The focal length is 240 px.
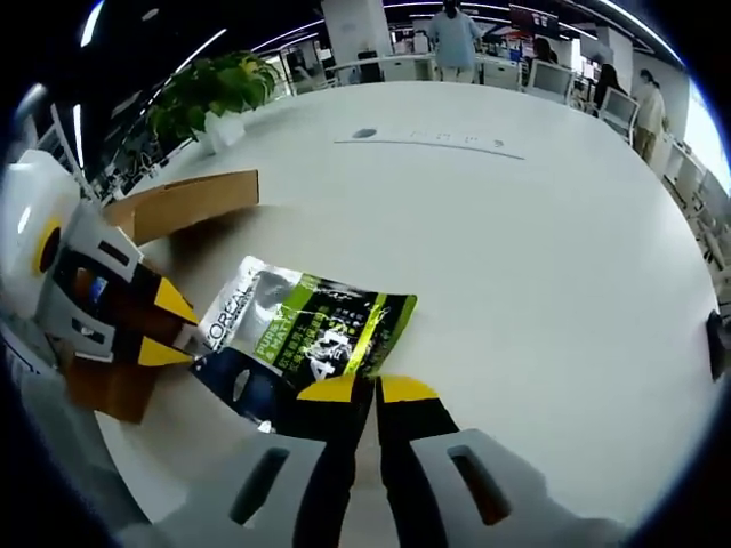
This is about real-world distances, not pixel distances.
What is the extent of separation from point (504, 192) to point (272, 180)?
0.967ft

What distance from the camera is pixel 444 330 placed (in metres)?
0.141

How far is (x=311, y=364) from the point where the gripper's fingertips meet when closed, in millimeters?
48

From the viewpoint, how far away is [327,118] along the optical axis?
0.459 meters

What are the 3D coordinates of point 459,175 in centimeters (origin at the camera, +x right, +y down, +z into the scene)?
(10.3, -10.4, 23.7)

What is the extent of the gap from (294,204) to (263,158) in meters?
0.213

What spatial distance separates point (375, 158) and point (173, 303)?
27.5 centimetres

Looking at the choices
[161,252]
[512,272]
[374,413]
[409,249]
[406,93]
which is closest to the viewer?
[374,413]

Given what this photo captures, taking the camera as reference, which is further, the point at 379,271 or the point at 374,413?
the point at 379,271

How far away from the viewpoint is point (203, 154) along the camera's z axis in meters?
0.584

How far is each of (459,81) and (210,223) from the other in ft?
8.695

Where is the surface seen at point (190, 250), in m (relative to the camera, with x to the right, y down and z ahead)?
(-0.229, -0.025, 0.252)

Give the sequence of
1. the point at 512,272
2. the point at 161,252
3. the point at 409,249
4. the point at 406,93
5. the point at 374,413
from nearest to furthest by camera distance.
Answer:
the point at 374,413
the point at 512,272
the point at 409,249
the point at 161,252
the point at 406,93

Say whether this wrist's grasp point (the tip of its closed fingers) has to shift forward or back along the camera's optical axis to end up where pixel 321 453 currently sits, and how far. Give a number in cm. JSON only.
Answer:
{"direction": "back", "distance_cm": 7.6}

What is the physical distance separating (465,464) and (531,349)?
0.351ft

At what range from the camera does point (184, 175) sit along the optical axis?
19.98 inches

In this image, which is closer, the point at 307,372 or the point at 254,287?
the point at 307,372

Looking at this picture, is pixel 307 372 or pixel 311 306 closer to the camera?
pixel 307 372

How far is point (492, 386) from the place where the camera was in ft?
0.372

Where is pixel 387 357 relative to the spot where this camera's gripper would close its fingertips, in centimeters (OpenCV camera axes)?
(0.2, -0.3, 1.0)

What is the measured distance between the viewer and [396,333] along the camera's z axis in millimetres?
144

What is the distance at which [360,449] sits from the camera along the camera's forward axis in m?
0.106

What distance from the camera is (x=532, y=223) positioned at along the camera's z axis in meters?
0.179

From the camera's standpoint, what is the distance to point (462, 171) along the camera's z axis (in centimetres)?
24.1

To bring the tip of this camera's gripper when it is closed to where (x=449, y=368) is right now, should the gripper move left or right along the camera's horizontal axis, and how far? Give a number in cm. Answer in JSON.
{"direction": "right", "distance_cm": 3.7}

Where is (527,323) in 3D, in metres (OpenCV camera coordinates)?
(0.106, 0.035, 0.130)

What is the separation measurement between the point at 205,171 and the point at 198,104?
181 mm
